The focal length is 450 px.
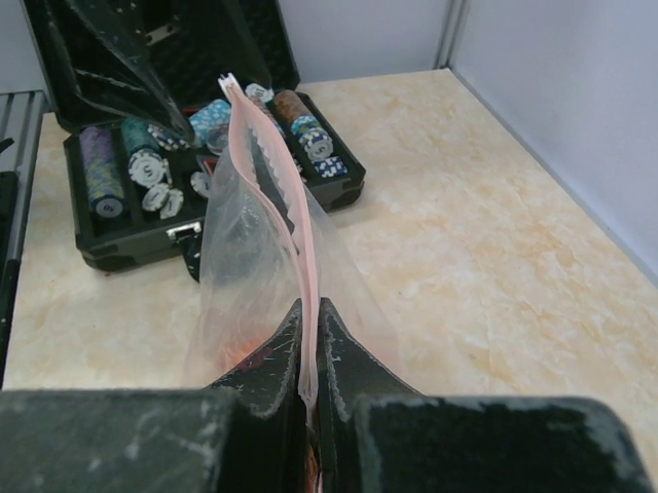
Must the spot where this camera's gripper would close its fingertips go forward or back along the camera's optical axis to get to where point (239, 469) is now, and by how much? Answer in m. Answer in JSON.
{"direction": "back", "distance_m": 0.111}

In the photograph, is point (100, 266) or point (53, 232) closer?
point (100, 266)

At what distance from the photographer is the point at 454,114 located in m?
0.75

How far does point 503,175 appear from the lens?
64.8 centimetres

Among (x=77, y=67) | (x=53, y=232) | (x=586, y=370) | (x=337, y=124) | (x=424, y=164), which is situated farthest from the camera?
(x=337, y=124)

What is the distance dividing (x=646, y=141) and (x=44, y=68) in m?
0.76

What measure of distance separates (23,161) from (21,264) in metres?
0.19

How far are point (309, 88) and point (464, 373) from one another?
542 mm

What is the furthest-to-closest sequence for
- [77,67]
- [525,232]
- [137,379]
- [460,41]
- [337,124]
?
[460,41]
[337,124]
[525,232]
[137,379]
[77,67]

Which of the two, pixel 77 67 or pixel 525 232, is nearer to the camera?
pixel 77 67

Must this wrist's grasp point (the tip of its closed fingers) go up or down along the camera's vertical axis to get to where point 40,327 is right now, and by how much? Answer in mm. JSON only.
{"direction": "down", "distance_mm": 60}

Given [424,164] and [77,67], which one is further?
[424,164]

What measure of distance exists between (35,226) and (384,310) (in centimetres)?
42.4

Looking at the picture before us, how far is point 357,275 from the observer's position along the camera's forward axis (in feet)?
1.65

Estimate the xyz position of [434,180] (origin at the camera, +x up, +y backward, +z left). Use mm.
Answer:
(94, -630, -149)

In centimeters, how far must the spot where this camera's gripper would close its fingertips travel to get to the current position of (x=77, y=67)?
23.5

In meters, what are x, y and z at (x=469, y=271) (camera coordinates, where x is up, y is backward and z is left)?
(-0.030, -0.523, -0.165)

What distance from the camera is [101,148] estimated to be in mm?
523

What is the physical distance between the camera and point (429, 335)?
46.4cm

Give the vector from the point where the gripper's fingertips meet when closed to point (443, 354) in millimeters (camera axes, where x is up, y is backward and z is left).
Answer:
(-88, -301, -121)

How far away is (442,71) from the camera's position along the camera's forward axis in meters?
0.84

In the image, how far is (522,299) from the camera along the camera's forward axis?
50.3cm

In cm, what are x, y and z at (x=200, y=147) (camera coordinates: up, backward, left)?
(12.4, -55.4, 16.0)

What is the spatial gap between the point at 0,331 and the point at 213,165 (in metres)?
0.28

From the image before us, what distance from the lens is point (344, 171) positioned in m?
0.55

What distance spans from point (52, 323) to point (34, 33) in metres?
0.37

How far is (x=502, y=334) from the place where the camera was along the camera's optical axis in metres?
0.47
